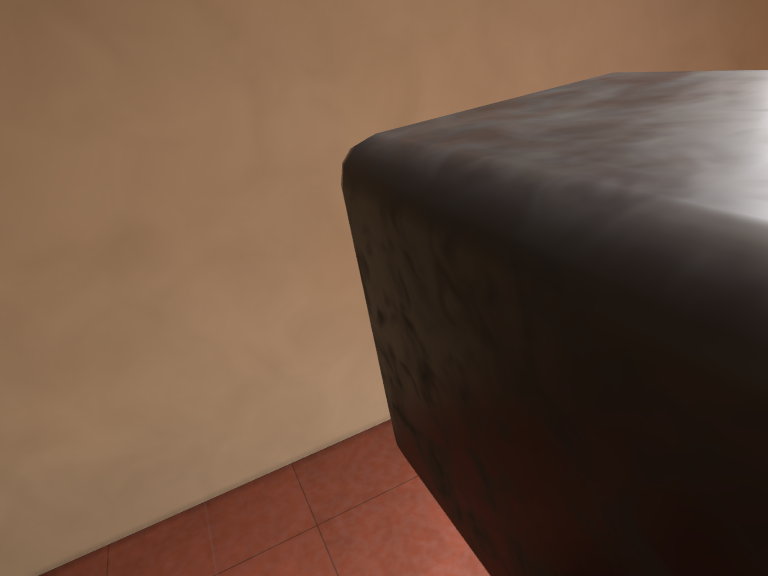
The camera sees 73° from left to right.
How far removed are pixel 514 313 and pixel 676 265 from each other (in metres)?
0.068

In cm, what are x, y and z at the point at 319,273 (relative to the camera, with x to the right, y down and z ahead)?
(-29.9, -6.7, 242.5)

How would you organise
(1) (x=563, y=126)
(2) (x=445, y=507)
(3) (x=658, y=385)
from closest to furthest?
1. (3) (x=658, y=385)
2. (1) (x=563, y=126)
3. (2) (x=445, y=507)

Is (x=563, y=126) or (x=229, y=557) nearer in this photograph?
(x=563, y=126)

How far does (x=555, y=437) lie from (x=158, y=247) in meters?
2.143

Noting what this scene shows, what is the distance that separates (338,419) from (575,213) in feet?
8.863

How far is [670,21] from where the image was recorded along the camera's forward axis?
9.060ft

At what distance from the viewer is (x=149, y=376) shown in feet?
7.418

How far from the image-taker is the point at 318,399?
266.1 cm

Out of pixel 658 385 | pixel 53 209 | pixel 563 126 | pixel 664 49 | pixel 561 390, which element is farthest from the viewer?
pixel 664 49

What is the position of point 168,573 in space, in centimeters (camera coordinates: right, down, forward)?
(-92.8, 123.0, 225.4)

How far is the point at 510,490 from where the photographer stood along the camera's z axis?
0.253 metres

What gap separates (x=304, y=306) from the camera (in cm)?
245.1

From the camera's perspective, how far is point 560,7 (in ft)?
8.099

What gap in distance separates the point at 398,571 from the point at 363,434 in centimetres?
83.7

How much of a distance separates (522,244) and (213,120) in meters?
2.069

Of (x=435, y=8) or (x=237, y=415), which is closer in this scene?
(x=435, y=8)

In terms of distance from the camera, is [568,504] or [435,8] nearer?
[568,504]

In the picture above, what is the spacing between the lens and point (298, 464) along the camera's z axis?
2.708 m

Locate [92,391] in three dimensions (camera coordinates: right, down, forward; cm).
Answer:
(-121.6, 43.2, 218.3)

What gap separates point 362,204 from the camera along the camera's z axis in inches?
12.40

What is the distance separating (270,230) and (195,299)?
17.03 inches

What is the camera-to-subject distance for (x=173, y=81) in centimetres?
192.2
